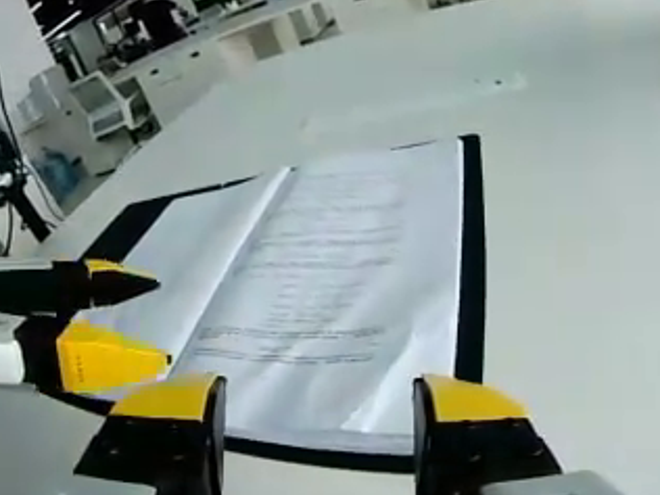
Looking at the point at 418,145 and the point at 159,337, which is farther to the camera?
the point at 418,145

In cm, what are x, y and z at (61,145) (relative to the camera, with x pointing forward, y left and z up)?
(334.0, 240.2, 85.6)

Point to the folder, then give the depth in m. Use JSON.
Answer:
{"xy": [312, 266], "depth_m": 0.322}

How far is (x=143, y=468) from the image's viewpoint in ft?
0.225

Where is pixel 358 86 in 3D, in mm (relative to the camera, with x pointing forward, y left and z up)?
(654, -46, 249)

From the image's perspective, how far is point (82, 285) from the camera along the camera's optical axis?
0.224 meters

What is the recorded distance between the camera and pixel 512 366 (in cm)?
21.1

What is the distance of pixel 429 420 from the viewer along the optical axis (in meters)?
0.087

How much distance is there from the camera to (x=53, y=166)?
333.4 centimetres

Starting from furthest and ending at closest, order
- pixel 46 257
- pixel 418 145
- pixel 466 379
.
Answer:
pixel 46 257 > pixel 418 145 > pixel 466 379

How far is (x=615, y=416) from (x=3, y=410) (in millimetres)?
469

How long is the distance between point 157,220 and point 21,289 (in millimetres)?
320

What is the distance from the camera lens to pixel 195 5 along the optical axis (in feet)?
16.027

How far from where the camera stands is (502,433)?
78 mm

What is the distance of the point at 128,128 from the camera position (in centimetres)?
296.0

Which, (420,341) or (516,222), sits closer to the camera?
(420,341)

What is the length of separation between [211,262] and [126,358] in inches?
8.08

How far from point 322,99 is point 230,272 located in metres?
0.405
